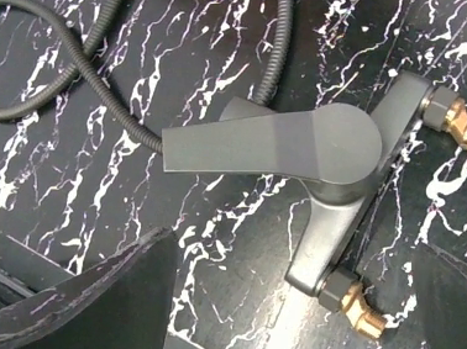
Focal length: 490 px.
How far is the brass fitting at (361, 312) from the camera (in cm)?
32.1
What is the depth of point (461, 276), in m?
0.108
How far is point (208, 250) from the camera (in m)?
0.397
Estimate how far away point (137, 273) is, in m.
0.121
